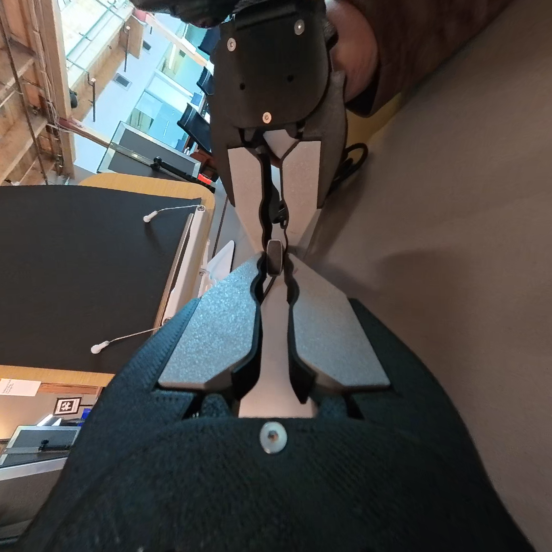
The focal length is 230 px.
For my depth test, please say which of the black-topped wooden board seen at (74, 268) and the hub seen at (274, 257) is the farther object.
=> the black-topped wooden board
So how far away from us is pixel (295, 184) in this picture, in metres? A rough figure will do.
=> roughly 0.15 m
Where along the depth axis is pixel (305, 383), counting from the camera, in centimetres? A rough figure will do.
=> roughly 7 cm
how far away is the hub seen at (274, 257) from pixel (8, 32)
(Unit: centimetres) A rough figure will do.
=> roughly 630 cm
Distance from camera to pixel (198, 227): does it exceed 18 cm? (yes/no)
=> yes
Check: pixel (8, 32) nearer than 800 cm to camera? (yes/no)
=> yes
